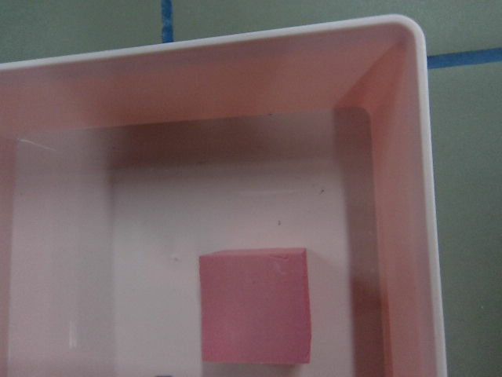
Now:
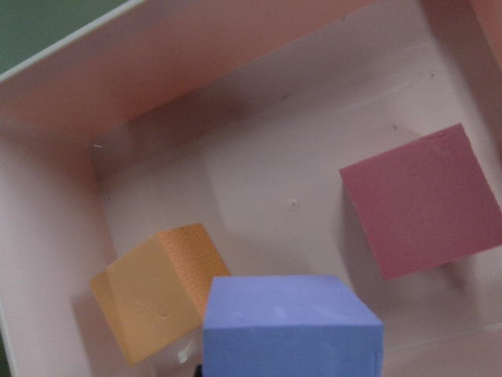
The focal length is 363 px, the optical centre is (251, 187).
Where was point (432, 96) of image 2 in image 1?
[316, 209]
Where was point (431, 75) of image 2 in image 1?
[322, 191]
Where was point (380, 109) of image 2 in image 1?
[273, 203]
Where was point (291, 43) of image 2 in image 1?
[222, 118]
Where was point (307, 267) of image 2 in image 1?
[169, 317]
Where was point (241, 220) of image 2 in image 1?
[129, 256]
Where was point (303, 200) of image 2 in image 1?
[186, 258]
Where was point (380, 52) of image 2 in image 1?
[289, 155]
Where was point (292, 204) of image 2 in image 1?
[176, 258]
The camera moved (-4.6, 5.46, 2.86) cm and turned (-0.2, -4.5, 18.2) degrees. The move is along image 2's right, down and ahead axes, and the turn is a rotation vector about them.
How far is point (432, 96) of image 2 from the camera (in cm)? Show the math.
In image 1: (316, 209)
Lens distortion: small
Without the rotation = (316, 209) rotated by (0.2, 4.5, -18.2) degrees = (349, 182)
Disparity in y = 182 - 96 = 86 px
Pixels from centre = 182 - 187 = -5 px
Depth = (focal length * move down - pixels from centre * move ahead) / disparity = (363 * 5.46 - (-5) * 2.86) / 86 = (1981.98 - (-14.3)) / 86 = 1996.28 / 86 = 23.2 cm
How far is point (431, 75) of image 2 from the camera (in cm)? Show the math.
In image 1: (322, 191)
Lens distortion: small
Without the rotation = (322, 191) rotated by (0.2, 4.5, -18.2) degrees = (349, 162)
Disparity in y = 162 - 75 = 87 px
Pixels from centre = 162 - 187 = -25 px
Depth = (focal length * move down - pixels from centre * move ahead) / disparity = (363 * 5.46 - (-25) * 2.86) / 87 = (1981.98 - (-71.5)) / 87 = 2053.48 / 87 = 23.6 cm
